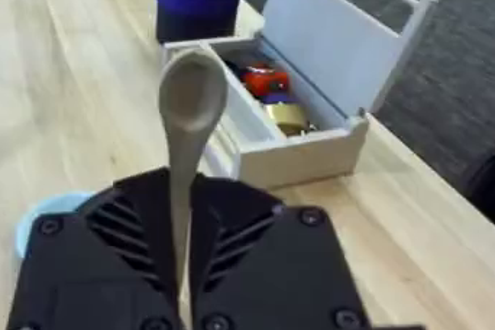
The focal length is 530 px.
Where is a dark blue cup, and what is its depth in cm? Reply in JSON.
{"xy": [196, 3], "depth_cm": 56.4}
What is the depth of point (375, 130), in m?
0.49
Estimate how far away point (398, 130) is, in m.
2.07
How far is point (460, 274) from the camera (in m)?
0.36
